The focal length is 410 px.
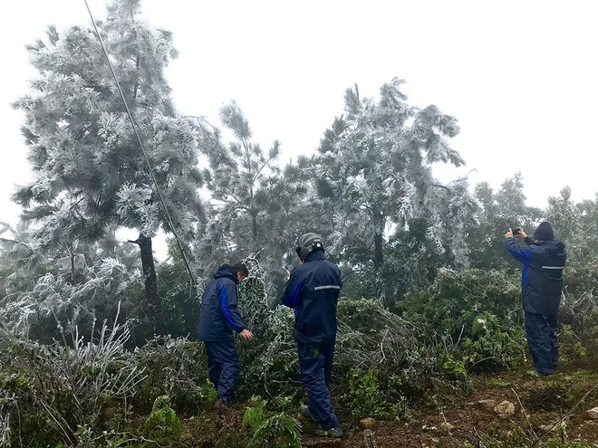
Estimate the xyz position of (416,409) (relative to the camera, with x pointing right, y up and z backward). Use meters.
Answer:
(1.02, -1.61, -3.59)

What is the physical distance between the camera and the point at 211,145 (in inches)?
519

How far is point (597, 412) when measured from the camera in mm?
2980

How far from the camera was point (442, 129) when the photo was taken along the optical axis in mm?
13016

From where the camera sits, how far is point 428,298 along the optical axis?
868 cm

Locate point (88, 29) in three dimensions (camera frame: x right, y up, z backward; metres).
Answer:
(-5.98, 5.53, -11.73)

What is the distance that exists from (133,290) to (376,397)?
1243cm

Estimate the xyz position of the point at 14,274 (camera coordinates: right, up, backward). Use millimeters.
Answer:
(-10628, -1898, -15469)

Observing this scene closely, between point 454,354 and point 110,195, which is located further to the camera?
point 110,195

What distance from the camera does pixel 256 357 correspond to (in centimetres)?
479

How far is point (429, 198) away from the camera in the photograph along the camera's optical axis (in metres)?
12.9

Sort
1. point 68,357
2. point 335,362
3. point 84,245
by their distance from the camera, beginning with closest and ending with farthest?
point 68,357, point 335,362, point 84,245

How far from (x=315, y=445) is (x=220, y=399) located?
127cm

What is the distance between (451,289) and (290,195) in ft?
27.4

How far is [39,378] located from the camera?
2.91 m

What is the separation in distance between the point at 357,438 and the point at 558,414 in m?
1.57

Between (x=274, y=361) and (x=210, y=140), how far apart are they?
995 cm

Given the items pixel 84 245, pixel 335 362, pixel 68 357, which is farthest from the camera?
pixel 84 245

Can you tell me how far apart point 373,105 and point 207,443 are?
43.0ft

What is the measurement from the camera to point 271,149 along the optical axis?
15.5 meters

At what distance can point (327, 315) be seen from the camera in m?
3.58

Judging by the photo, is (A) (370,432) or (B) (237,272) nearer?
(A) (370,432)

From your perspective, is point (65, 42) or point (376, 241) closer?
point (65, 42)
